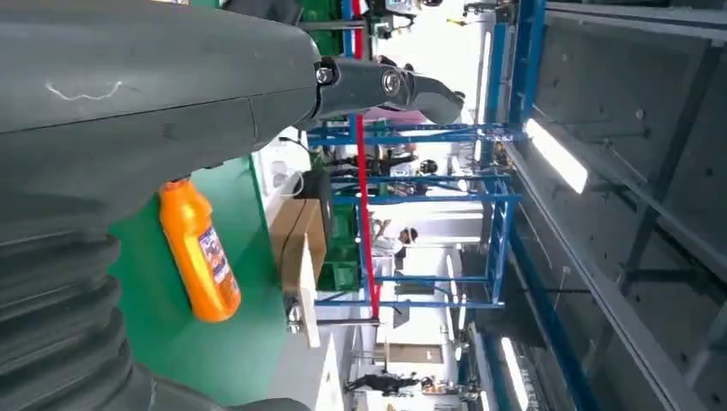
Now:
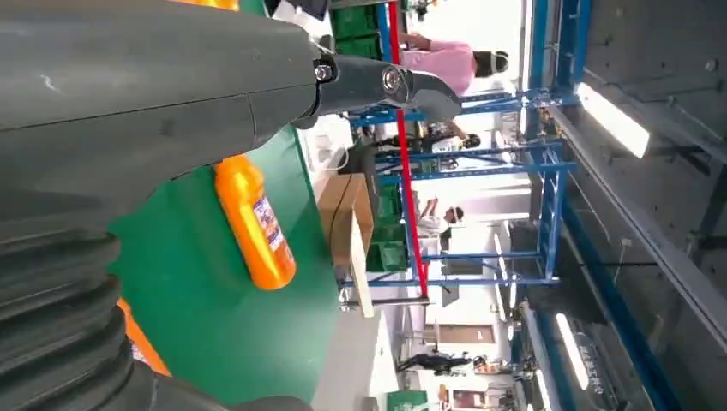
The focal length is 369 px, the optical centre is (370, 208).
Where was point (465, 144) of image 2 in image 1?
[422, 169]
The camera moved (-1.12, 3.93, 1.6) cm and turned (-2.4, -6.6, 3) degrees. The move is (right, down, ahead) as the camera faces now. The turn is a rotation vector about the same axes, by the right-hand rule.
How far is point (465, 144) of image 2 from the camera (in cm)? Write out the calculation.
Match in image 1: (422, 169)
Lens distortion: small
Without the rotation = (422, 169) rotated by (2.4, 6.6, -3) degrees = (464, 148)
Parallax in y = 148 - 144 = 4 px, too small to triangulate
Depth ~ 387.6 cm
